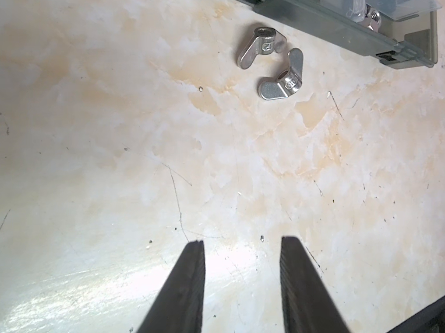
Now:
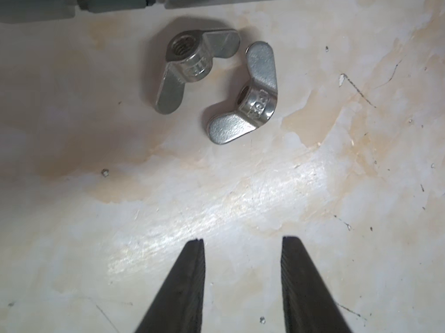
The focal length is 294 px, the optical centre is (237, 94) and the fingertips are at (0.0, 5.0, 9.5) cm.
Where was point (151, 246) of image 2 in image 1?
[213, 149]
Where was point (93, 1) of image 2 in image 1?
out of view
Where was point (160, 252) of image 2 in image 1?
[216, 155]
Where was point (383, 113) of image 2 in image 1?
[347, 126]
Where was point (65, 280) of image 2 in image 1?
[159, 148]
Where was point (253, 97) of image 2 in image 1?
[290, 76]
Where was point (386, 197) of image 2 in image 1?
[344, 182]
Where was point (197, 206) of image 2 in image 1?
[242, 135]
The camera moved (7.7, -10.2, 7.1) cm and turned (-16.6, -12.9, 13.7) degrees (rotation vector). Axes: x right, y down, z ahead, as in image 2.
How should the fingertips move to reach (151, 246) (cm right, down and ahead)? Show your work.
Match in image 1: (213, 149)
Lens distortion: small
With the camera's turn undone = (213, 149) rotated by (16.6, 12.9, -13.7) degrees = (283, 60)
Parallax in y = 60 − 246 = -186 px
Pixels from centre = 60 − 94 = -34 px
Depth = (focal length × move down − pixels from centre × move ahead) ÷ parallax = (294 × (-10.2) − (-34) × 7.1) ÷ (-186) = (-2998.8 − (-241.4)) ÷ (-186) = -2757.4 ÷ (-186) = 14.8 cm
Right of the camera ≈ -4.3 cm
Down from the camera ≈ 7.2 cm
Offset = (right, down, depth) − fingertips = (-4.3, 7.2, 14.8) − (0.0, 5.0, 9.5) = (-4.3, 2.2, 5.3) cm
Would the fingertips close on that exact spot? no
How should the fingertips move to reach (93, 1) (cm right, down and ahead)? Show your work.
Match in image 1: out of view, so can't triangulate
Depth by eye ≈ 9.9 cm
Right of the camera ≈ -4.9 cm
Down from the camera ≈ -2.9 cm
Offset = (right, down, depth) − fingertips = (-4.9, -2.9, 9.9) − (0.0, 5.0, 9.5) = (-4.9, -7.9, 0.4) cm
Would the fingertips close on that exact spot? no
